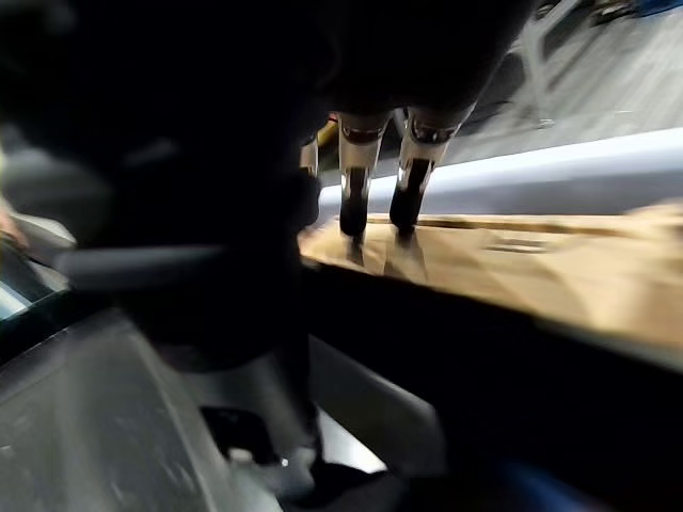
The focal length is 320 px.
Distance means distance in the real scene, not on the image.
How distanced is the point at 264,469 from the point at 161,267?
0.270ft

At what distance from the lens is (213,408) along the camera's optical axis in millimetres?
86

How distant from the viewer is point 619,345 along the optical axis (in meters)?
0.07

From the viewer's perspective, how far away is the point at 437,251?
111mm

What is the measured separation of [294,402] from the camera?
8.4 cm

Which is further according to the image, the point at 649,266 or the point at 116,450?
the point at 116,450

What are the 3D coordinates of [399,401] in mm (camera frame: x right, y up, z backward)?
(24, -47, -113)

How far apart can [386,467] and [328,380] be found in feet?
0.12

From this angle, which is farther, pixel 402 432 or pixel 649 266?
pixel 402 432

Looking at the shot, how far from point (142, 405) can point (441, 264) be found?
173 mm

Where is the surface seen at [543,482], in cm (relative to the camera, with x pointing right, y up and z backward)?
(4.7, -4.8, -7.0)

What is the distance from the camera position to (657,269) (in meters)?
0.07

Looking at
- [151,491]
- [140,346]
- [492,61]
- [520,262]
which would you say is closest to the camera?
[492,61]

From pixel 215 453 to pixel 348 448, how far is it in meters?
0.07

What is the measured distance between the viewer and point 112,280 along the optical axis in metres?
0.06

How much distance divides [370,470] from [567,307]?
7.4 cm

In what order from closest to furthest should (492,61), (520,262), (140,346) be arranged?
(492,61) → (520,262) → (140,346)

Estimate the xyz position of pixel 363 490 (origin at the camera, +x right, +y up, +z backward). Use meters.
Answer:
(0.010, -0.072, -0.103)

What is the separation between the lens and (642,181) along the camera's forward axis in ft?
0.43

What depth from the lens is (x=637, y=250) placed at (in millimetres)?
71

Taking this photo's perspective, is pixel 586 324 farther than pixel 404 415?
No

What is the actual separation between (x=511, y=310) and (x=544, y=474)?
3.9 centimetres

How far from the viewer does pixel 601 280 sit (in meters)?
0.08
